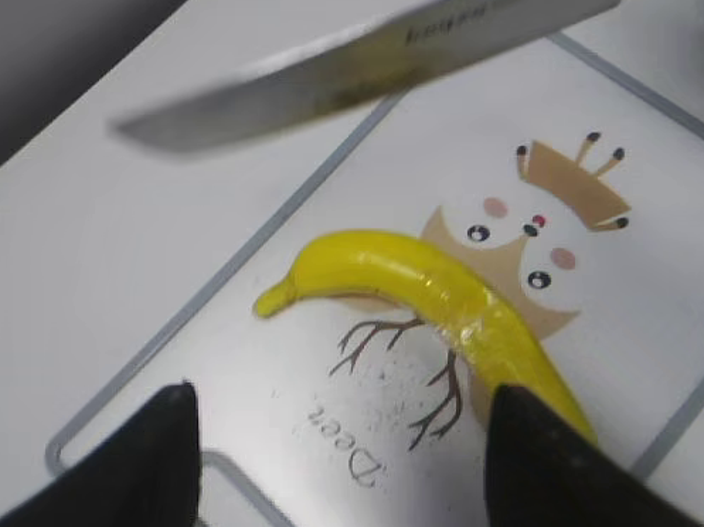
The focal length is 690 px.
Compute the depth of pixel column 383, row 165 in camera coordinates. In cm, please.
About 38.4 centimeters.
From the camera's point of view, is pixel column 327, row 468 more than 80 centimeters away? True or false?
False.
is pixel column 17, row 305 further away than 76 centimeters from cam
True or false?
False.
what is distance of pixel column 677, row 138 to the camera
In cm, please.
About 38.1 centimeters.
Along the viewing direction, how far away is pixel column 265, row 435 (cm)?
About 35.0 centimeters.
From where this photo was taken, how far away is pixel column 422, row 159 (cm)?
About 38.2 centimeters.
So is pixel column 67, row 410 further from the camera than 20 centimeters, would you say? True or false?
True.
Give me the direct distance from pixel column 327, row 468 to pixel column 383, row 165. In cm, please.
About 16.3 centimeters.
